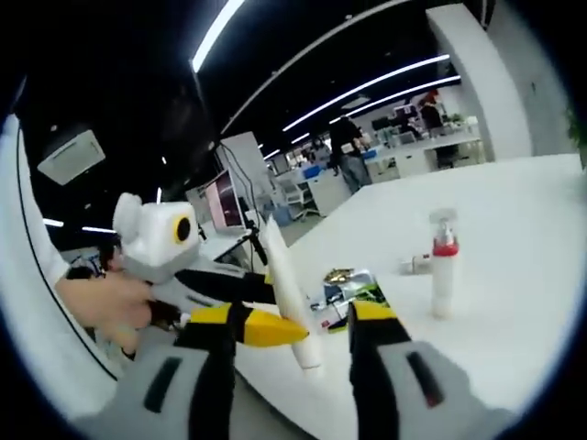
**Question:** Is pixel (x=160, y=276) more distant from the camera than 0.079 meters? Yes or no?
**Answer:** Yes

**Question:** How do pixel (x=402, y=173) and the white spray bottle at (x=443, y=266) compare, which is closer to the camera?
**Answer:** The white spray bottle at (x=443, y=266)

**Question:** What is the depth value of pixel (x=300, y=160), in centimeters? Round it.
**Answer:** 518 centimeters

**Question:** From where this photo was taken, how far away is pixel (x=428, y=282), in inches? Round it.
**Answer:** 11 inches

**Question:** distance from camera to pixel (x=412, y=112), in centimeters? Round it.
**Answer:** 339 centimeters

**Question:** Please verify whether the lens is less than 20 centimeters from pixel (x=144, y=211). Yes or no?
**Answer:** Yes

